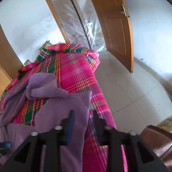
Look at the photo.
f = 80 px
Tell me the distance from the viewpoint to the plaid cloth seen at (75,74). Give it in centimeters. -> 24.4 cm
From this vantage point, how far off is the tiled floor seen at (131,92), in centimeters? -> 90.0 cm
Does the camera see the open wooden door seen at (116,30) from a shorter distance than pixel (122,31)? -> No
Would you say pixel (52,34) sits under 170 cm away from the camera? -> Yes
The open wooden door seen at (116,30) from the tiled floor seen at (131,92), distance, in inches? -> 36.4 in
